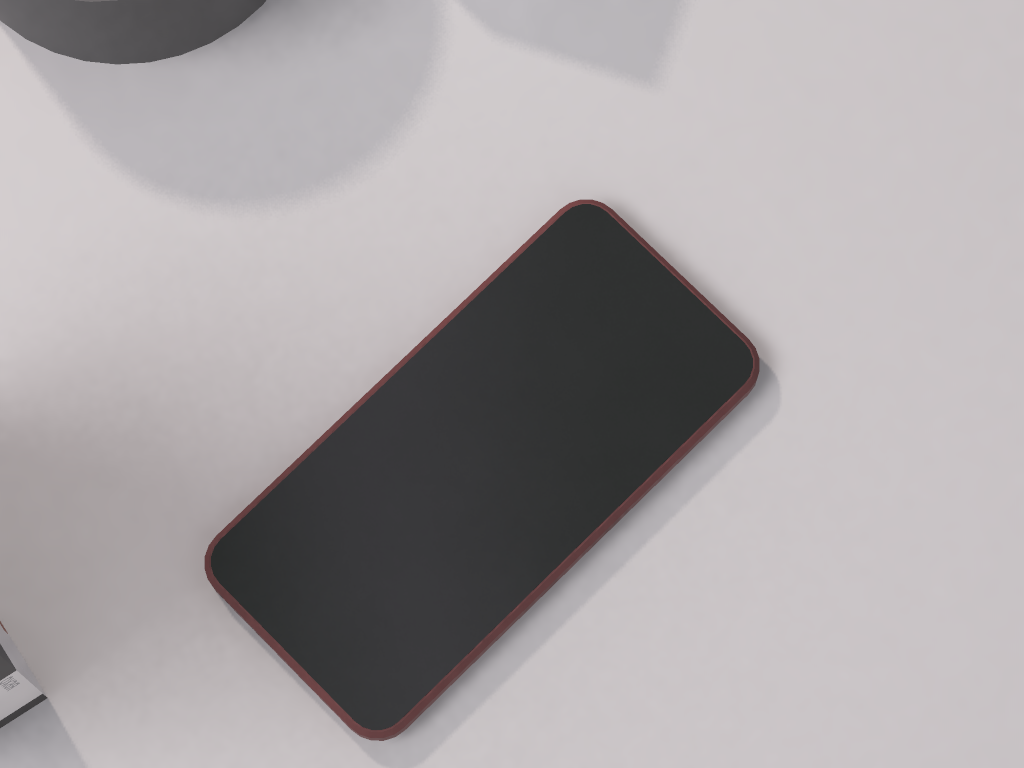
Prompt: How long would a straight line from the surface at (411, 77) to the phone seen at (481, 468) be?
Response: ~120mm

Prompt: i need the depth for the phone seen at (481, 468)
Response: ~822mm

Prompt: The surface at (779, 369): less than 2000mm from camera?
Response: yep

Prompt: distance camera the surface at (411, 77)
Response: ~861mm

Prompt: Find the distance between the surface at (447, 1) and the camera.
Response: ~866mm

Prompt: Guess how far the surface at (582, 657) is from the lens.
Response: ~816mm

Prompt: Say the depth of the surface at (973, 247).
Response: ~844mm

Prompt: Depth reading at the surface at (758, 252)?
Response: ~845mm

